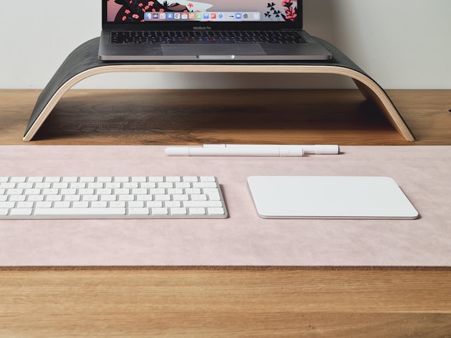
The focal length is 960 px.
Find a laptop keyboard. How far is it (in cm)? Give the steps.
Position in the image: (206, 36)
Endpoints: (111, 36), (304, 40)
Size in the image = √((304 - 111)² + (40 - 36)²) = 193 px
Physical size ≈ 27.7 cm
Depth = focal length × physical size / size in the image = 960 × 27.7 / 193 = 137.8 cm
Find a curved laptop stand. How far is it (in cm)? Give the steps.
Position in the image: (92, 67)
Endpoints: (49, 80), (385, 93)
Size in the image = √((385 - 49)² + (93 - 80)²) = 336 px
Physical size ≈ 44.2 cm
Depth = focal length × physical size / size in the image = 960 × 44.2 / 336 = 126.3 cm
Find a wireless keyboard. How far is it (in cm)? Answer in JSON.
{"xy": [88, 197], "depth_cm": 106.7}
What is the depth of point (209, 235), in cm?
100.8
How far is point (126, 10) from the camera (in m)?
1.416
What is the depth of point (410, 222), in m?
1.033
